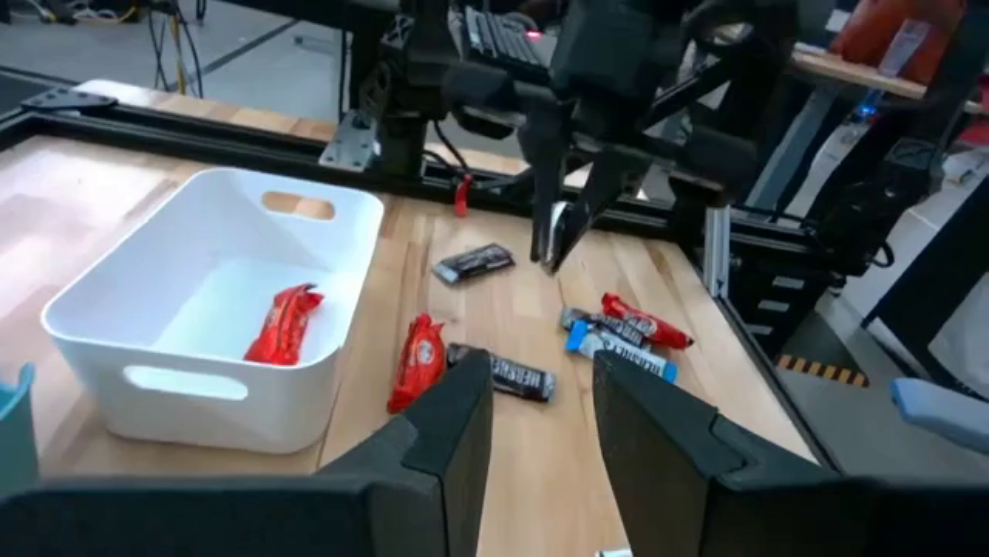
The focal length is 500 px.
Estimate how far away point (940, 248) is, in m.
2.005
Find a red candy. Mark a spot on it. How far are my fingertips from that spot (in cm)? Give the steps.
Where the fingertips would meet: pixel (545, 370), depth ≈ 11.0 cm
Red candy: pixel (275, 345), depth ≈ 32.7 cm
Forward = object depth - fingertip depth = 32.7 - 11.0 = 21.7 cm
Right of the fingertips ≈ -15.6 cm
Down from the fingertips ≈ 2.2 cm
Straight-line distance = sqrt(forward^2 + right^2 + down^2) = sqrt(21.7^2 + (-15.6)^2 + 2.2^2) = 26.8 cm
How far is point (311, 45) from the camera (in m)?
3.843
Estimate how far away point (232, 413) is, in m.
0.257
